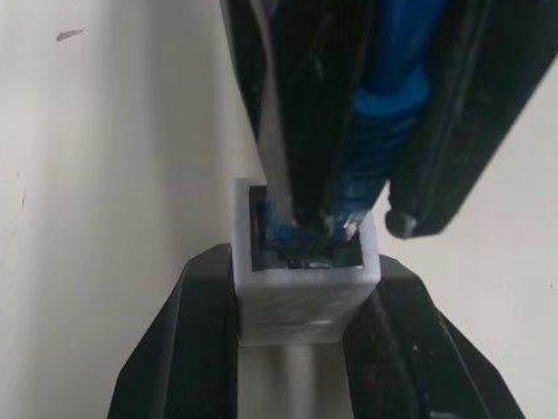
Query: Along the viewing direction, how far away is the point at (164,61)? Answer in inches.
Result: 5.0in
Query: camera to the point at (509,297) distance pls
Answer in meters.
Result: 0.104m
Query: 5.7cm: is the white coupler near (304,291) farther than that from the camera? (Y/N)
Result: Y
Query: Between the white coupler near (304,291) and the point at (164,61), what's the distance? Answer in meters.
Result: 0.078m
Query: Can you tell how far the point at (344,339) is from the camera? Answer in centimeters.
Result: 9.0cm
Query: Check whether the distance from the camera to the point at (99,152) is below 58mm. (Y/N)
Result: N
